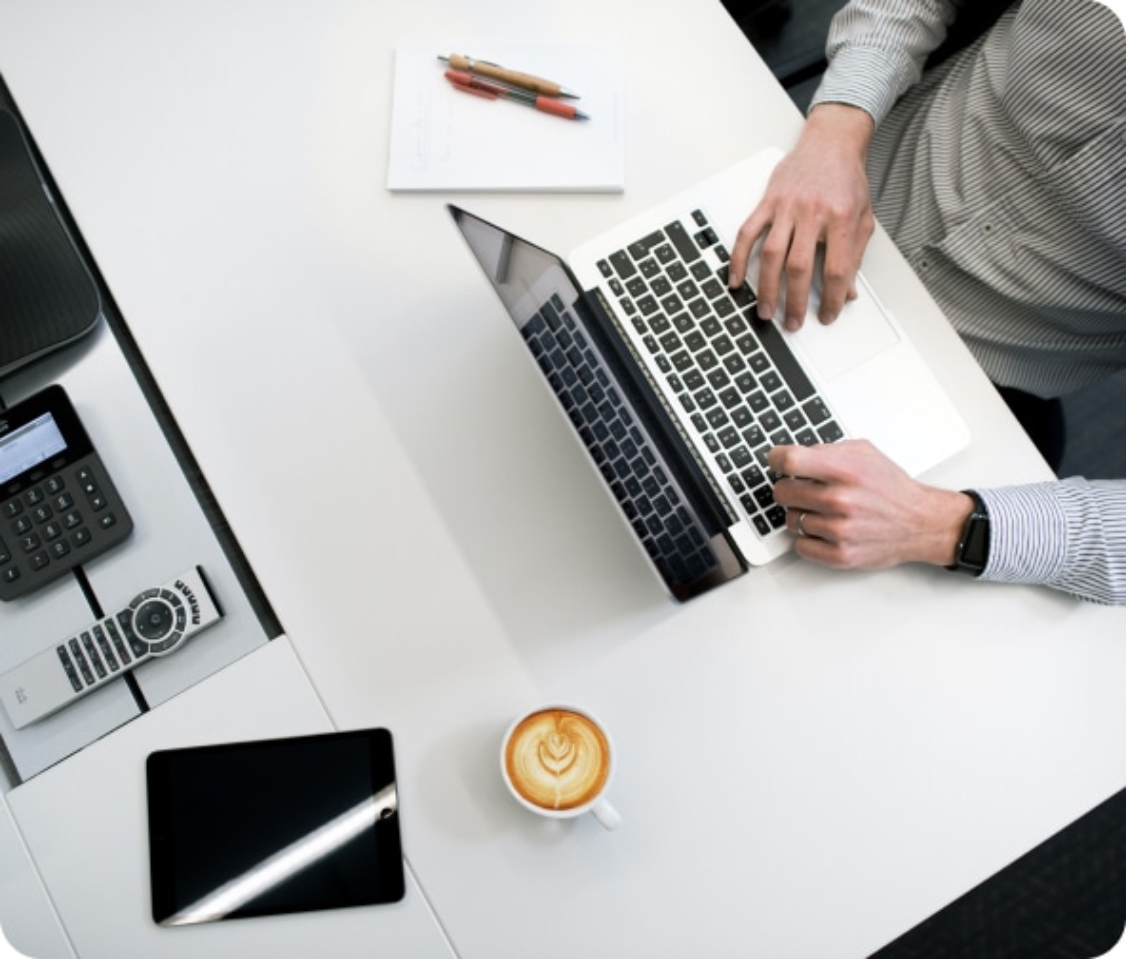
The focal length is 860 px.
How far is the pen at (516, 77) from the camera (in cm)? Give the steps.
Opposite edges: (438, 56), (578, 97)
True size across the line of sight ≈ 14.1 cm
Size in pixels = sqrt((578 - 438)^2 + (97 - 56)^2) = 146 px
Distance from the camera = focal length * true size / size in pixels = 860 * 14.1 / 146 = 83.1 cm
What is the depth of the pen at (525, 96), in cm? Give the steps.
Opposite edges: (444, 77), (588, 116)
True size across the line of sight ≈ 14.5 cm
Size in pixels = sqrt((588 - 444)^2 + (116 - 77)^2) = 149 px
Distance from the camera = focal length * true size / size in pixels = 860 * 14.5 / 149 = 83.7 cm
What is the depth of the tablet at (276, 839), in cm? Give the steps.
Opposite edges: (149, 840), (398, 814)
True size across the line of sight ≈ 21.0 cm
Size in pixels = sqrt((398 - 149)^2 + (840 - 814)^2) = 250 px
Distance from the camera = focal length * true size / size in pixels = 860 * 21.0 / 250 = 72.2 cm
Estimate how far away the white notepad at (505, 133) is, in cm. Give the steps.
Opposite edges: (389, 122), (624, 121)
True size across the line of sight ≈ 22.7 cm
Size in pixels = sqrt((624 - 389)^2 + (122 - 121)^2) = 235 px
Distance from the camera = focal length * true size / size in pixels = 860 * 22.7 / 235 = 83.1 cm
